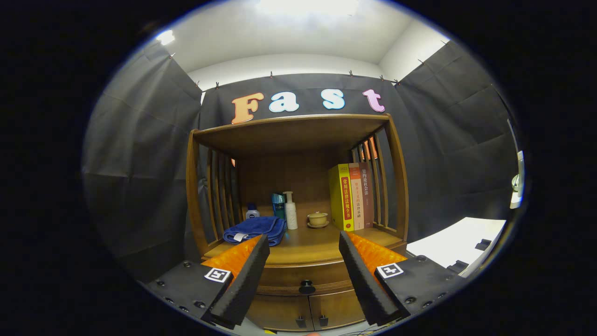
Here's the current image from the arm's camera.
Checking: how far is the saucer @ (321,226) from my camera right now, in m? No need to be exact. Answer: 0.57 m
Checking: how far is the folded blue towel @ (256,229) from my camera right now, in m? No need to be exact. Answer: 0.43 m
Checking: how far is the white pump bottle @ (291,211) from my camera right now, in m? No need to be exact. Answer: 0.60 m
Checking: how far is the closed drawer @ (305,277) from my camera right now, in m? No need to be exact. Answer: 0.29 m
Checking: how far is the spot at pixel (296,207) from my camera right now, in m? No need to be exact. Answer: 0.65 m
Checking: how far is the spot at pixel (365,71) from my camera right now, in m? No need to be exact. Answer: 1.30 m
